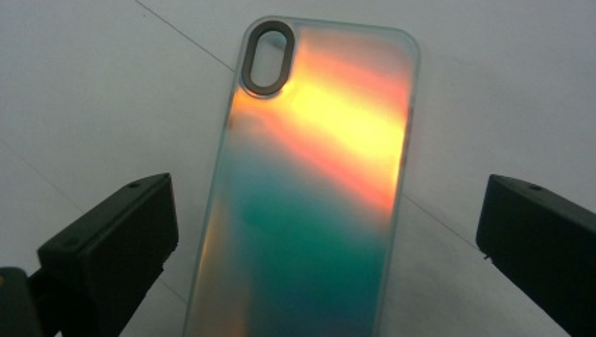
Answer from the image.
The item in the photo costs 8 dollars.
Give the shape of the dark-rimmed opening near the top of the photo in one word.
Oval
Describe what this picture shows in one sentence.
A shiny, multicolored phone case lies on a pale surface between two black gripper fingers.
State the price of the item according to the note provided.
8 dollars
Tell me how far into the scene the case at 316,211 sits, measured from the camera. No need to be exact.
5 inches
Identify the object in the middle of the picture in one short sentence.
It is an iridescent phone case.
